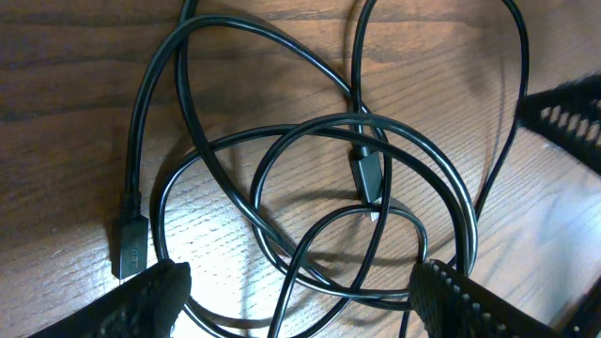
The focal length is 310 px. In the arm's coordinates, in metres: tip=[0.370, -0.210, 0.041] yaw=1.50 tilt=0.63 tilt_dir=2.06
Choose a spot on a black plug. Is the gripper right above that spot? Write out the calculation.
Black plug: pixel (130, 229)
Spot straight below the gripper: (242, 231)
Offset right in the image ≈ -0.044 m
Offset up in the image ≈ 0.010 m
Image right, in the arm's axes = (cos(yaw), sin(yaw)) = (cos(1.50), sin(1.50)) = (0.071, 0.997)
Image up, in the arm's axes = (-sin(yaw), cos(yaw)) = (-0.997, 0.071)
Move = offset right × image right + offset up × image up = -0.044 × (0.071, 0.997) + 0.010 × (-0.997, 0.071) = (-0.013, -0.043) m
New position = tip + move = (0.370, -0.210) + (-0.013, -0.043) = (0.357, -0.253) m
Length of the move = √((-0.013)² + (-0.043)²) = 0.045 m
Lined up (within 0.02 m)? 0.045 ≥ 0.02, so no
